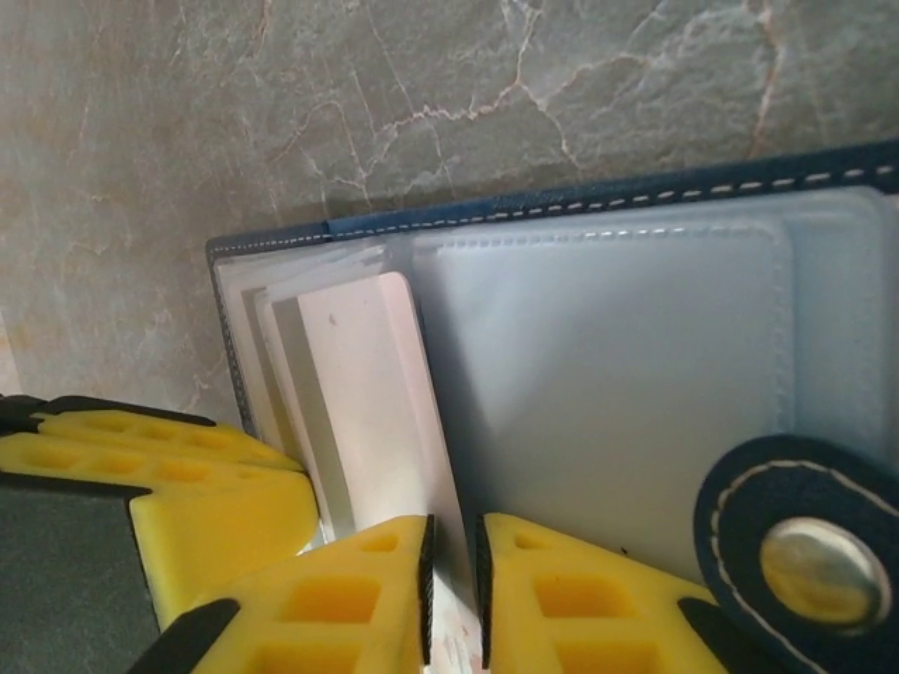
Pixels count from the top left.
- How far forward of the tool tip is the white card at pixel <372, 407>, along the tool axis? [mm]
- 18 mm.
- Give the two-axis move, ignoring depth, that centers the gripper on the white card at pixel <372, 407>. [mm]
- Left: 16 mm, then up: 15 mm.
